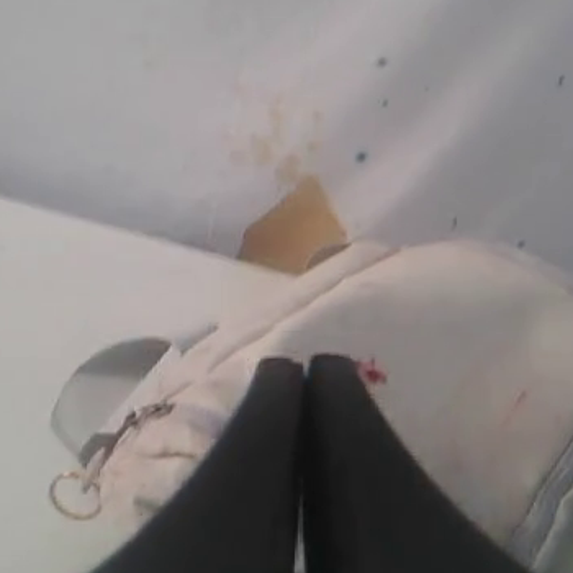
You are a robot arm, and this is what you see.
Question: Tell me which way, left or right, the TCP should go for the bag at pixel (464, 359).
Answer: I'd say right.

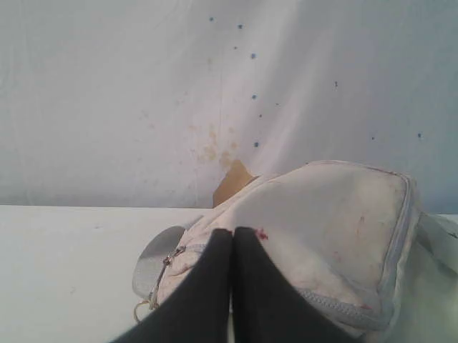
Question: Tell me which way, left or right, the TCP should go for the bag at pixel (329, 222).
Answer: I'd say right.

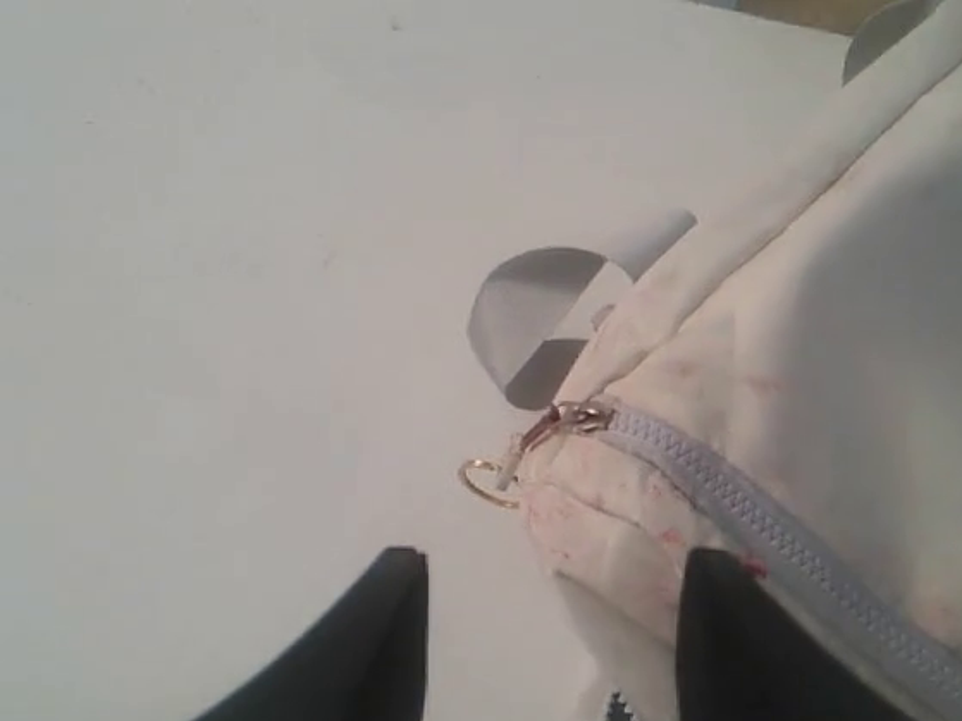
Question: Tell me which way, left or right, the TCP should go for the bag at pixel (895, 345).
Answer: I'd say right.

